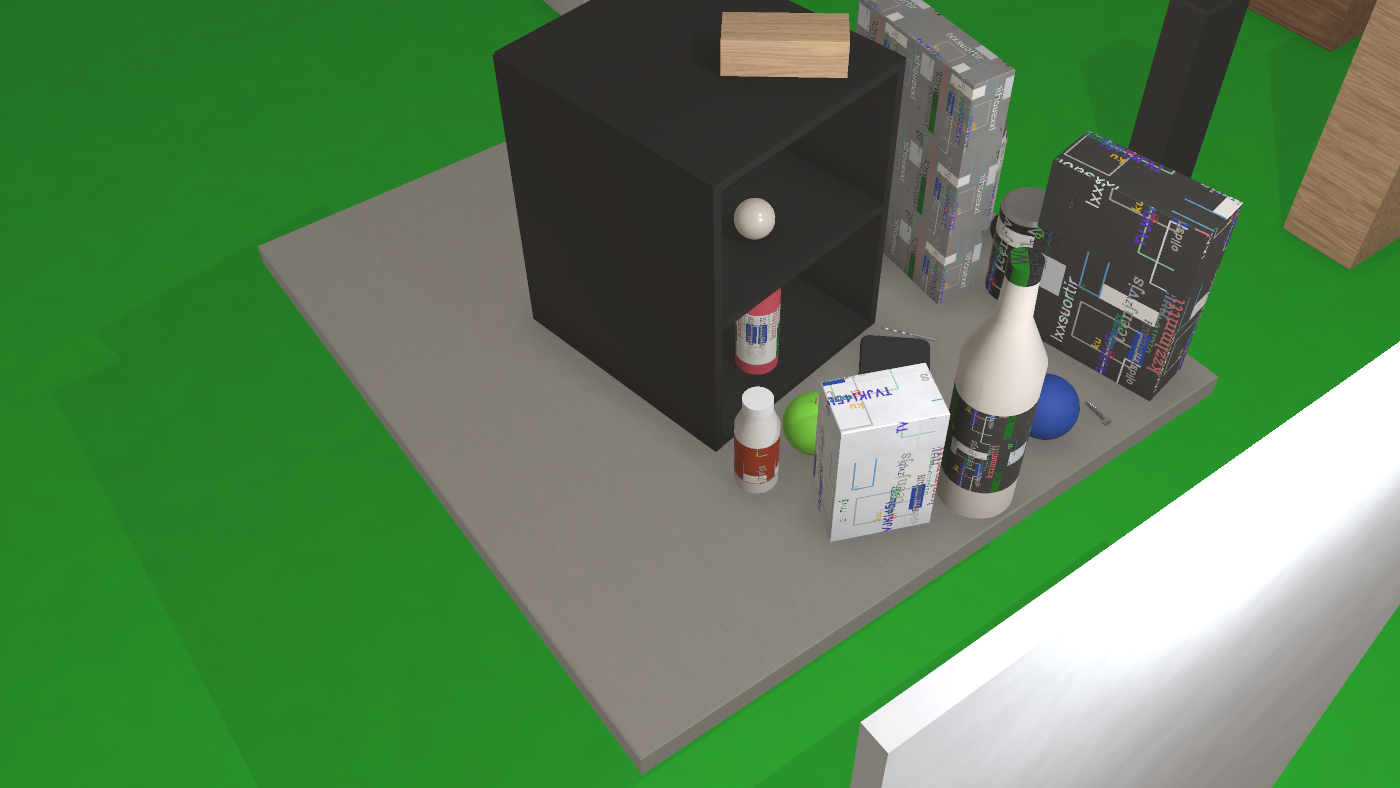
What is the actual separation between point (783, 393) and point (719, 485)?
135mm

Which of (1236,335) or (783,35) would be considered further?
(1236,335)

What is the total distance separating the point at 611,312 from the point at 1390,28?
1633 millimetres

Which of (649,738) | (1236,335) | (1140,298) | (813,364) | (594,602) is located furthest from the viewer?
(1236,335)

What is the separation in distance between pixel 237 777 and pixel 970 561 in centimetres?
113.5

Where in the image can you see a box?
[878,450]

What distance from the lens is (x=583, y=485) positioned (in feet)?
4.225

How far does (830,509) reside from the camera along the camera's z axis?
1.211 metres

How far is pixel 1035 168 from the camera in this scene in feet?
8.899

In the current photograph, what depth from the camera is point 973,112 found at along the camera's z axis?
126.3 centimetres

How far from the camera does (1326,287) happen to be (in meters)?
2.459

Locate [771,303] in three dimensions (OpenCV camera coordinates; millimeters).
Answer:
(72, -91, 1299)

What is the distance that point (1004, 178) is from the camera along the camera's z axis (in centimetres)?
269.2

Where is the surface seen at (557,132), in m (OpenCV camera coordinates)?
(-0.130, -0.239, 1.189)

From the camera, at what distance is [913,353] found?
139.1 cm

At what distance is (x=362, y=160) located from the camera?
2.765 meters

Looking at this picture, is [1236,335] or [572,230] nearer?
[572,230]

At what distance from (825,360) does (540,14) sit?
2.023 meters
